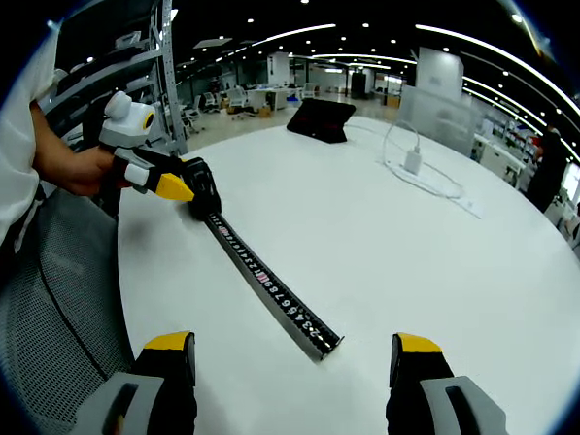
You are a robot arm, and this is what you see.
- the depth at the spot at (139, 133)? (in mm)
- I'd estimate 208 mm.
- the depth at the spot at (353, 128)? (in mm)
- I'd estimate 648 mm.
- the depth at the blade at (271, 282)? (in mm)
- I'd estimate 197 mm.
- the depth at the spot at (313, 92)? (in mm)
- I'd estimate 4257 mm.
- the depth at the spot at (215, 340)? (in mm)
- I'd estimate 154 mm.
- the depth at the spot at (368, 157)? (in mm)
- I'd estimate 452 mm.
